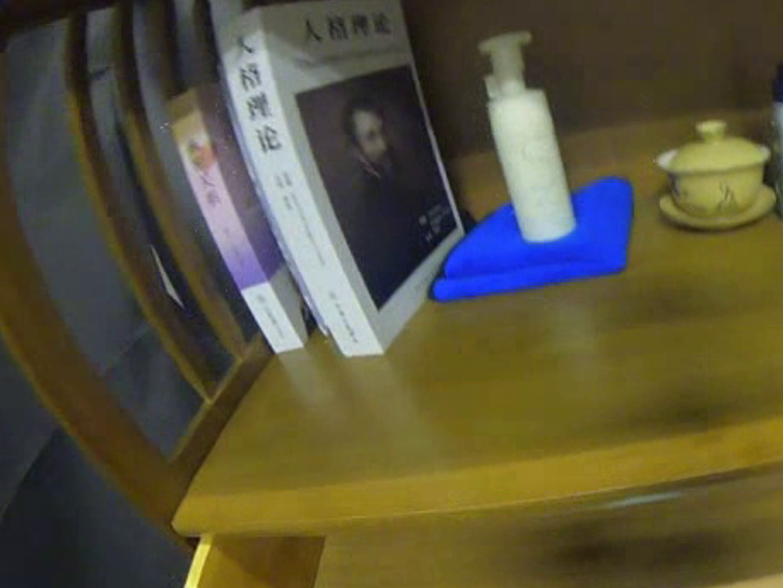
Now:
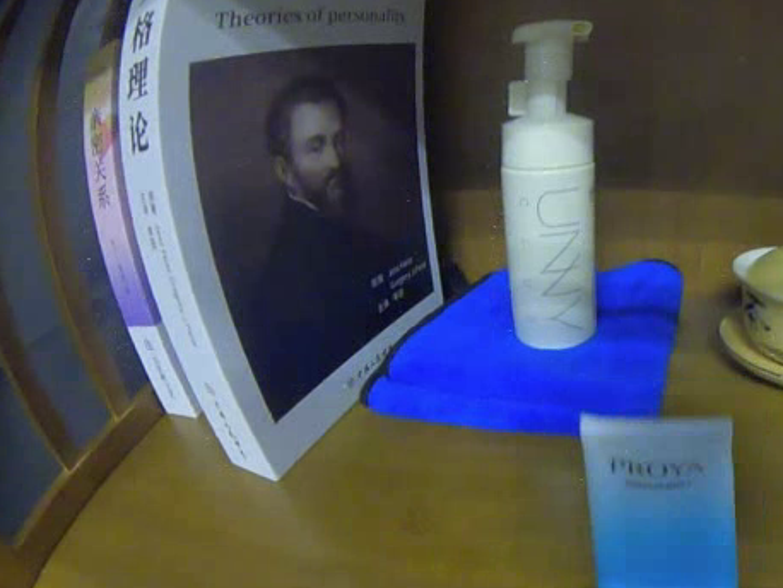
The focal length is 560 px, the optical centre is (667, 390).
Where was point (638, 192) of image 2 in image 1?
[584, 133]
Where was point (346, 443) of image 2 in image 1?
[424, 323]
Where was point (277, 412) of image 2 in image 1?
[378, 306]
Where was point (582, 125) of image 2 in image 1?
[538, 95]
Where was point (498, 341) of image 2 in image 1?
[514, 239]
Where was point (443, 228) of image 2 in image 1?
[454, 184]
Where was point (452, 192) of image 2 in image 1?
[455, 159]
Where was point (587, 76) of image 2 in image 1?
[533, 62]
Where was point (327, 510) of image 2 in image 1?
[423, 363]
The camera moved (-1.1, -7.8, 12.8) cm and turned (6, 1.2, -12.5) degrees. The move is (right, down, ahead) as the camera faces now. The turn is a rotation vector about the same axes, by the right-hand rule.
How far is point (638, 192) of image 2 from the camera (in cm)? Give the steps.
Match in image 1: (584, 133)
Lens distortion: too large to triangulate
Depth by eye ≈ 31.9 cm
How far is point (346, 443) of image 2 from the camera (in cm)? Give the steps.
Match in image 1: (424, 323)
Lens distortion: too large to triangulate
Depth by eye ≈ 21.7 cm
